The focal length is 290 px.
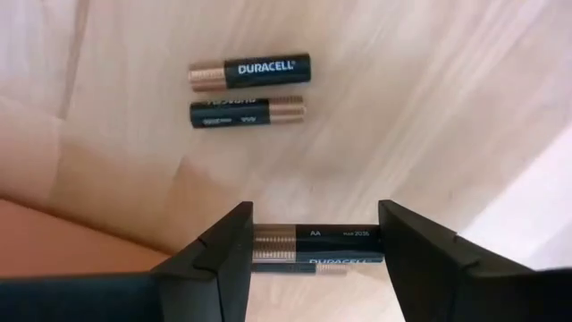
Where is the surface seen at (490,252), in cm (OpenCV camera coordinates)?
(4.8, 2.1, 6.9)

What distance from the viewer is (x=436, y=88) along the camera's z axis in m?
0.11

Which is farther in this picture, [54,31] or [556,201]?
[556,201]

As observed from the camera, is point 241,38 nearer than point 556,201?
Yes

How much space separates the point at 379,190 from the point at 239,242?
74mm

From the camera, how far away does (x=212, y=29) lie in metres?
0.10

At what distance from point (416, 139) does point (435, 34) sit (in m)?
0.04

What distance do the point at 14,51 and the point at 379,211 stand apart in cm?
14.0

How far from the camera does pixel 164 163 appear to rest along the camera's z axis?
0.400ft

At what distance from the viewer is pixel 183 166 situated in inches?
4.84

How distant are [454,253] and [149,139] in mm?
111

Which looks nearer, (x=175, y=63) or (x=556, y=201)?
(x=175, y=63)

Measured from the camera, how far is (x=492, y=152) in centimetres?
12.2

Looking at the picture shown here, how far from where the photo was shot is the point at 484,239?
0.472 feet

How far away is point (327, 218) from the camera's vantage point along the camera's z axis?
136mm

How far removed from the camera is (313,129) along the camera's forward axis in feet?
0.38

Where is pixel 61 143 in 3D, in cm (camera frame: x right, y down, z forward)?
(-9.2, -0.8, 11.7)

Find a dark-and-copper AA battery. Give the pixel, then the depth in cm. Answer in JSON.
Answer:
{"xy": [312, 236], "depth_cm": 9.6}
